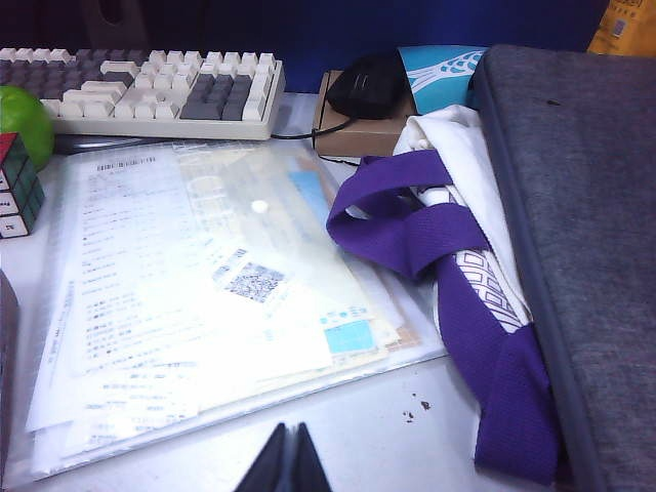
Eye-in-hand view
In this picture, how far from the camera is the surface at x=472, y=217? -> 28.0 centimeters.
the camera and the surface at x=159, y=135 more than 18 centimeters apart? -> Yes.
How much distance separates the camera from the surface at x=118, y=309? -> 27.0 centimeters.
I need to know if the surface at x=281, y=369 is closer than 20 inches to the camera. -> Yes.
